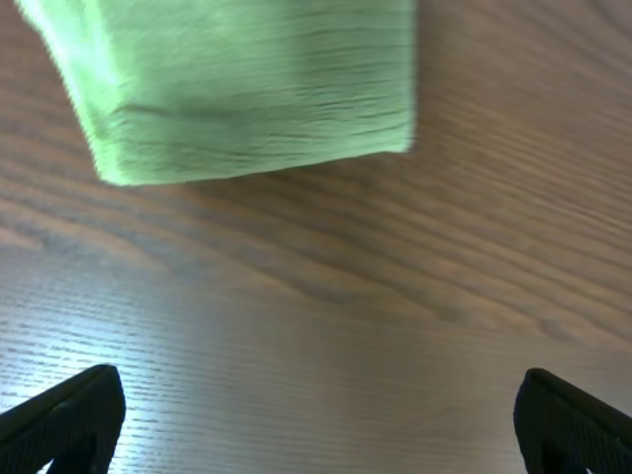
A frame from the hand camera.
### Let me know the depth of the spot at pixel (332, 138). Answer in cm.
21.7 centimeters

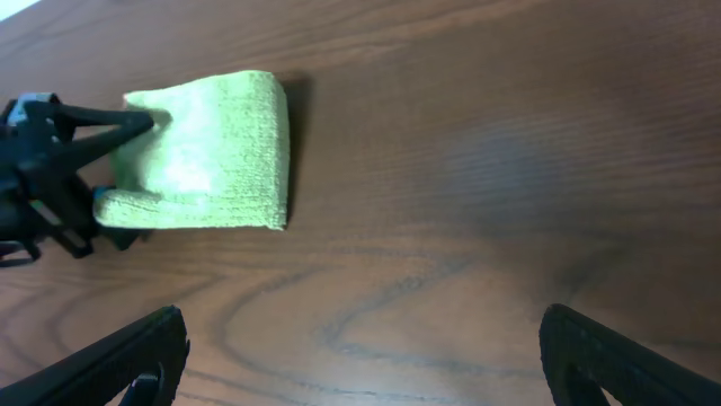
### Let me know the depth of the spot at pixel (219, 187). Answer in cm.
27.8 centimeters

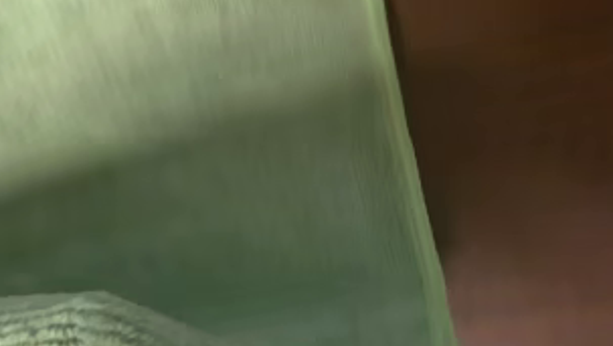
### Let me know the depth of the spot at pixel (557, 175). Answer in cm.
15.6 centimeters

